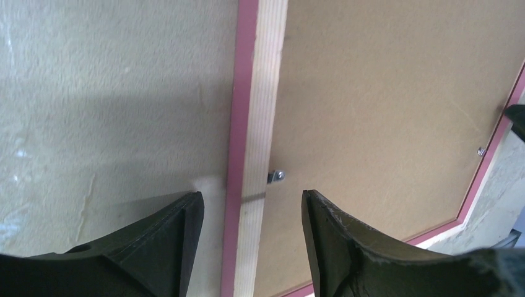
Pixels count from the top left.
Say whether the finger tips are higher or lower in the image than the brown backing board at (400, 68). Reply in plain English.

The finger tips are lower in the image.

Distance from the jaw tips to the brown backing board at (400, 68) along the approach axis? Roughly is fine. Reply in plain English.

In the gripper's forward direction, the gap from the tips to the brown backing board at (400, 68) measures 4 in.

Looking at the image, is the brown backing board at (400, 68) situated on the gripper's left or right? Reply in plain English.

Relative to my fingers, the brown backing board at (400, 68) is on my right.

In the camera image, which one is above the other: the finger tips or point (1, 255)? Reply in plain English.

In the camera image, the finger tips are above point (1, 255).

